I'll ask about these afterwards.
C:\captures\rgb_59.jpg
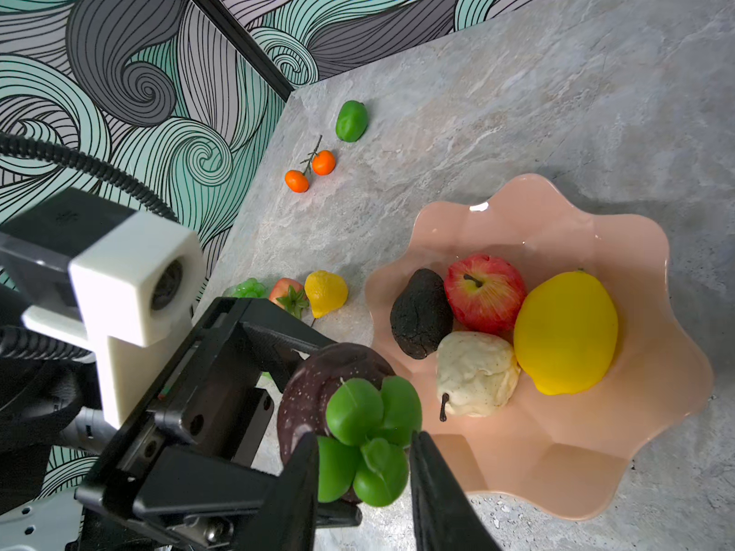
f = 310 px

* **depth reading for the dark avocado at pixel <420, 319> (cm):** 28
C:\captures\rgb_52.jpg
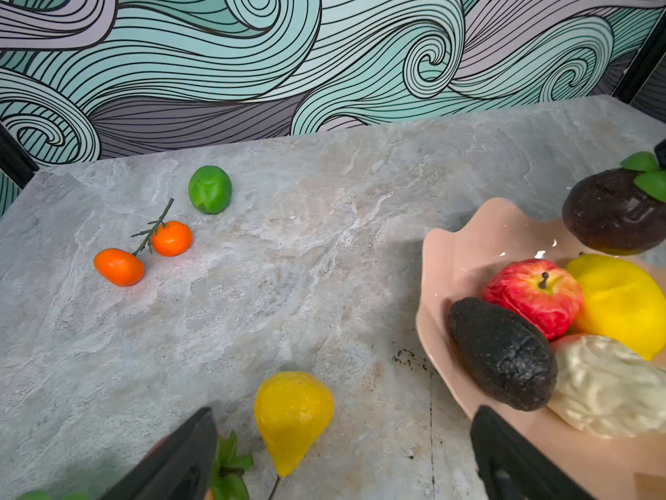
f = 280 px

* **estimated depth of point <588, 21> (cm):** 52
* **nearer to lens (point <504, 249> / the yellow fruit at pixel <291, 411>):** yellow fruit at pixel <291, 411>
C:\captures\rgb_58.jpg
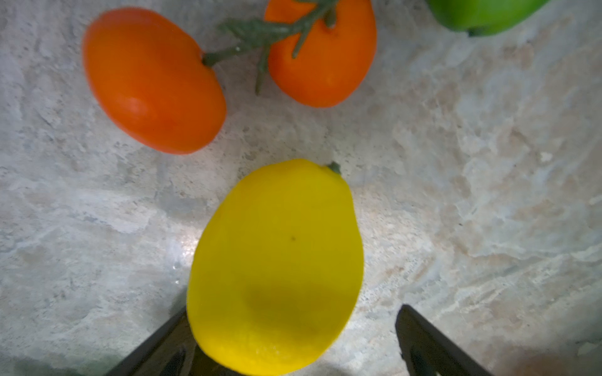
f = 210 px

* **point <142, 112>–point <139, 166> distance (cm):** 5
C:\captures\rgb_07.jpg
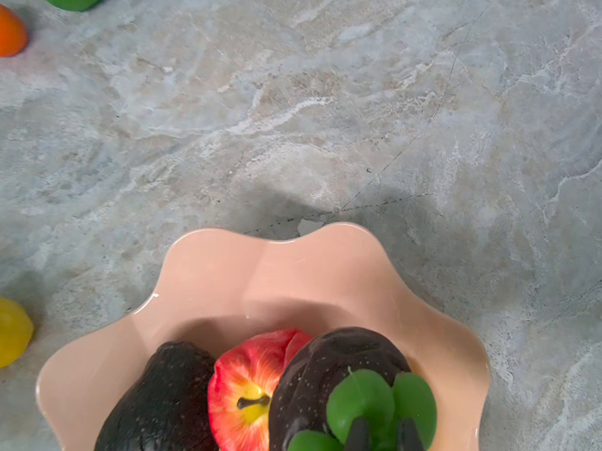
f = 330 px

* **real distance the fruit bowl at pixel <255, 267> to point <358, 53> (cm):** 21
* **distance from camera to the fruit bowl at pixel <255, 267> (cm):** 23
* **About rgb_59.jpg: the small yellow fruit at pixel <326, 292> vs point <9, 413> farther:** small yellow fruit at pixel <326, 292>
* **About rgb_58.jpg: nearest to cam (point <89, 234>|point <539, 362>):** point <89, 234>
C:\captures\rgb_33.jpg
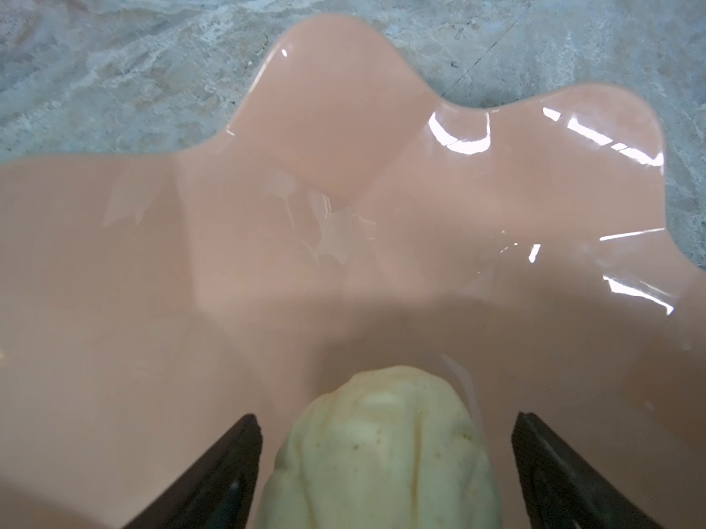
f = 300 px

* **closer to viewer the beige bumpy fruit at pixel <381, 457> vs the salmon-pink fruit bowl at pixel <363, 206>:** beige bumpy fruit
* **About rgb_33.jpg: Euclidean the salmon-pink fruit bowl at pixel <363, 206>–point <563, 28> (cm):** 18
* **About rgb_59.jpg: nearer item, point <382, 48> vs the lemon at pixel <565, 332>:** lemon at pixel <565, 332>
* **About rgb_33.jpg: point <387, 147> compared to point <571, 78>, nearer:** point <387, 147>
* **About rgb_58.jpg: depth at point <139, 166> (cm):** 10
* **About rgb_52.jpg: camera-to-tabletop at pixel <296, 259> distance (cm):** 33
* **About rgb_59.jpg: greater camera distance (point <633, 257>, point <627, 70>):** point <627, 70>
